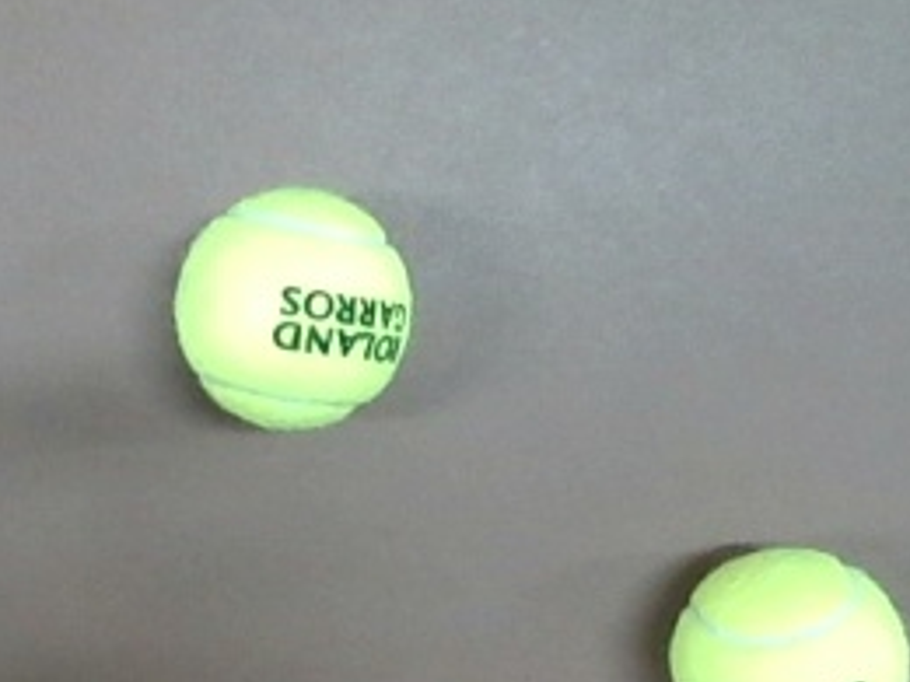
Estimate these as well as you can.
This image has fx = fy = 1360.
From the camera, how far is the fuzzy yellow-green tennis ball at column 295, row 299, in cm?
Roughly 36.0 cm.

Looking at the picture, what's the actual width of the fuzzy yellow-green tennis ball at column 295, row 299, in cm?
6.5 cm, roughly.

